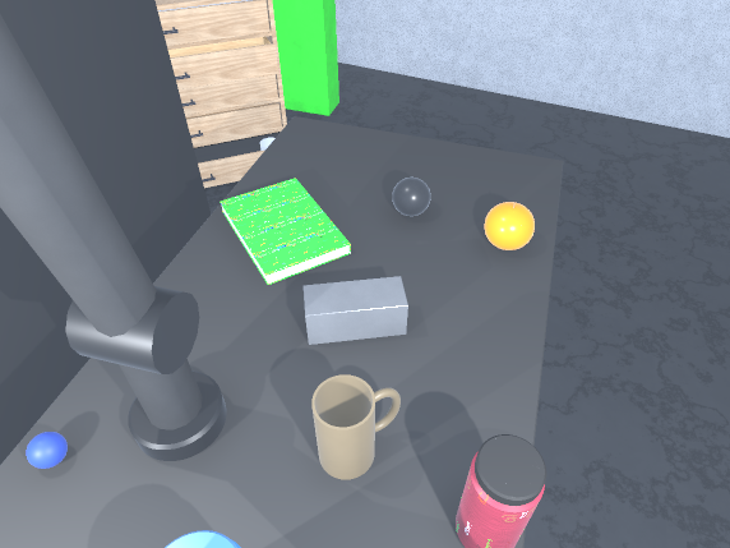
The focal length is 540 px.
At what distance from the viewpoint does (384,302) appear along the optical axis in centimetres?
71.5

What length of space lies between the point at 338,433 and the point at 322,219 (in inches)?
17.74

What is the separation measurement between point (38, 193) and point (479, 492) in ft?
1.351

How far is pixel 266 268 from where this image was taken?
82.0 cm

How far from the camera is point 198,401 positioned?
62.4 centimetres

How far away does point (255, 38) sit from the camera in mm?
2057

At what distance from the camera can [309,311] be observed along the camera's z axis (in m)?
0.705

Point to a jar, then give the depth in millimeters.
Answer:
(499, 496), 446 millimeters

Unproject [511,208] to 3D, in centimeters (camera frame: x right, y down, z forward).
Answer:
(22.9, -10.2, 83.8)

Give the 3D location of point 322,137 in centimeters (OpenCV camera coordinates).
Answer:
(-8.9, -28.6, 113.3)

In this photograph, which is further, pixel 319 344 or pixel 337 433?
pixel 319 344

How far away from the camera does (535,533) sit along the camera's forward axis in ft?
4.017

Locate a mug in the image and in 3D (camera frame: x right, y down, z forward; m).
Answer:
(349, 409), at (-0.018, 0.155, 0.617)

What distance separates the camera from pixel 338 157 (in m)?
1.077

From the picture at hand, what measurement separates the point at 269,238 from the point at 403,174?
1.021ft

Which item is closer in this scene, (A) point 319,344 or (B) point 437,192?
(A) point 319,344

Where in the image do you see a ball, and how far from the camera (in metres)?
[46,450], 0.597 metres

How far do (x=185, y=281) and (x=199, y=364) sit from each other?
0.540 ft

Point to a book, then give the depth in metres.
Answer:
[283,230], 0.885 metres

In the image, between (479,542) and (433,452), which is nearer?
(479,542)

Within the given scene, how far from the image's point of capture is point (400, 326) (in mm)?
739
